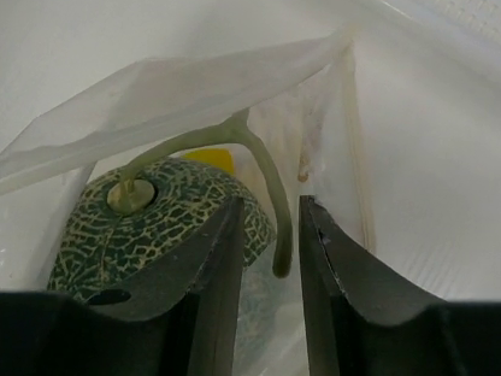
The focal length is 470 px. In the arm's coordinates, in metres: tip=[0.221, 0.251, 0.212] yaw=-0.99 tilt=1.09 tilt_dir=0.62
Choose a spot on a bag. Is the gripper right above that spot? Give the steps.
Bag: pixel (264, 118)
Spot straight below the gripper: (292, 227)
Error right in the picture ~ -0.021 m
Error up in the picture ~ 0.077 m
Picture right, in the arm's axes = (cos(yaw), sin(yaw)) = (cos(-0.99), sin(-0.99)) = (0.549, -0.836)
Picture up, in the arm's axes = (-sin(yaw), cos(yaw)) = (0.836, 0.549)
Move = error right * picture right + error up * picture up = -0.021 * (0.549, -0.836) + 0.077 * (0.836, 0.549) = (0.053, 0.060) m
Goal = tip + move = (0.221, 0.251) + (0.053, 0.060) = (0.274, 0.311) m
Distance to move = sqrt(0.053**2 + 0.060**2) = 0.080 m
Lined up (within 0.02 m)? 0.080 >= 0.02, so no
